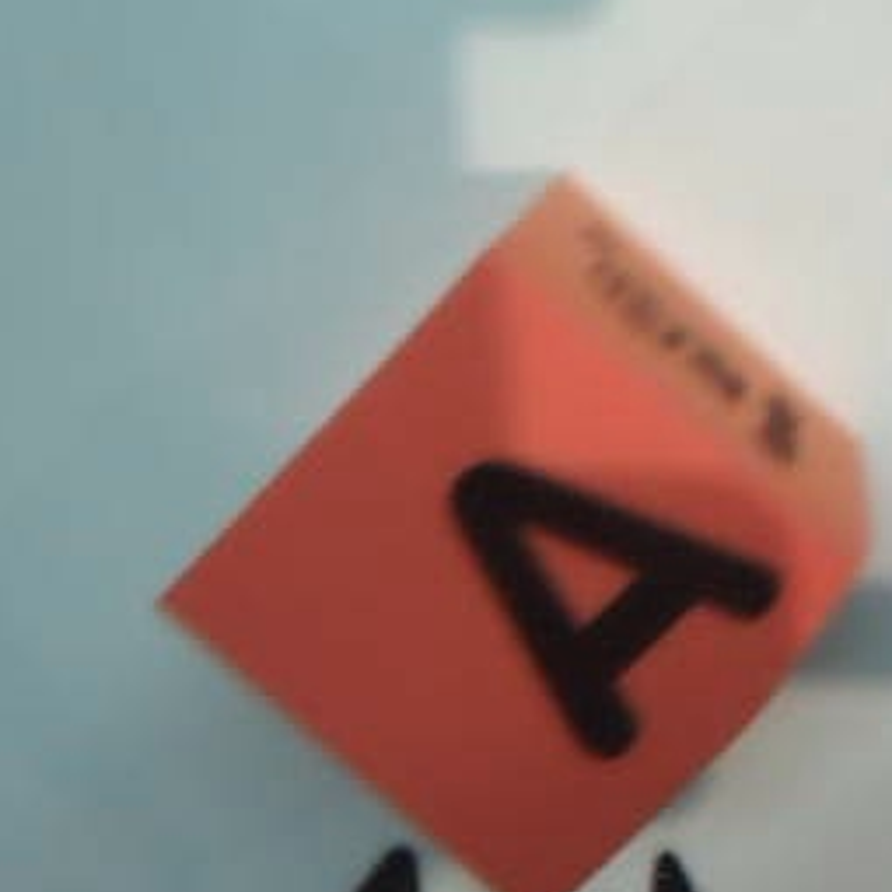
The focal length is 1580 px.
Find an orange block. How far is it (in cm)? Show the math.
Position in the image: (561, 547)
Edge pixels: (364, 390), (737, 729)
Size in the image = sqrt((737 - 364)^2 + (729 - 390)^2) = 504 px
Physical size: about 5.0 cm
Depth = focal length * physical size / size in the image = 1580 * 5.0 / 504 = 15.7 cm
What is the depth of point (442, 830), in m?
0.16
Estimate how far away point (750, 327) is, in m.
0.20
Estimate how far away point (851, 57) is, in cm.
19.3
